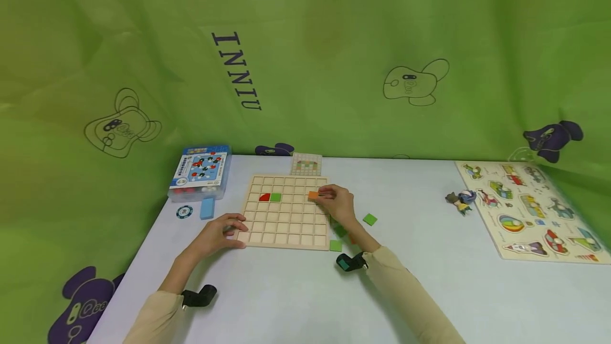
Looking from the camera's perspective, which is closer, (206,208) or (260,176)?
(206,208)

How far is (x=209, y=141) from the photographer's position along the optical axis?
68.6cm

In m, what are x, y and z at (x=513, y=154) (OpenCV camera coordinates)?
(0.572, -0.055, 0.615)

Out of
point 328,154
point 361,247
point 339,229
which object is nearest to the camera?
point 361,247

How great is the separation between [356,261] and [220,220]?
295 millimetres

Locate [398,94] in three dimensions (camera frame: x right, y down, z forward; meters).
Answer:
(0.199, -0.186, 0.481)

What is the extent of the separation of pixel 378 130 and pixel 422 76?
0.18 meters

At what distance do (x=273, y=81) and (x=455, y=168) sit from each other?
1.793 ft

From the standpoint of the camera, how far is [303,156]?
68.2 cm

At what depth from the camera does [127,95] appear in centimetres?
45.1

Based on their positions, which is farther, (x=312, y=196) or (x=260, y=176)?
(x=260, y=176)

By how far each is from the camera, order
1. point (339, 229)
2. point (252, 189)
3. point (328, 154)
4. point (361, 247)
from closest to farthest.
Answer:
point (361, 247) < point (339, 229) < point (252, 189) < point (328, 154)

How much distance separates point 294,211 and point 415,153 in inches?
15.37

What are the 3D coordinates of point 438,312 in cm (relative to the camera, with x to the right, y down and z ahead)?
(19.2, 22.6, 32.4)

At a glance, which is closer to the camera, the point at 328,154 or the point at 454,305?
the point at 454,305

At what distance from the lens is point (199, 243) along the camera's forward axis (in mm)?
432

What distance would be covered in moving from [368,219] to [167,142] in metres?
0.57

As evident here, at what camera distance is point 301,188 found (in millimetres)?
601

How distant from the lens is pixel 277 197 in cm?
58.5

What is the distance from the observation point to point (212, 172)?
59.9 centimetres

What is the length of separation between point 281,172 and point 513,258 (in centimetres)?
57.2

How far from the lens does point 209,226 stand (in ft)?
1.52

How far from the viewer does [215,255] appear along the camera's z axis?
1.589 ft
